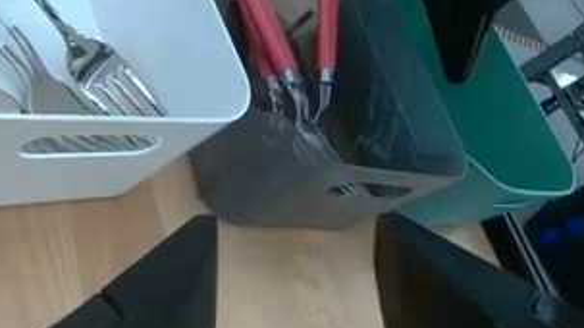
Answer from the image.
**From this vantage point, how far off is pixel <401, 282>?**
About 0.095 m

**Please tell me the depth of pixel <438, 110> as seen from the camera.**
About 0.386 m

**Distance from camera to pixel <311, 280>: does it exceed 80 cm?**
No

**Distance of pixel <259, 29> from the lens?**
About 0.373 m

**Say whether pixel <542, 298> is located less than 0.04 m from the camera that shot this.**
No

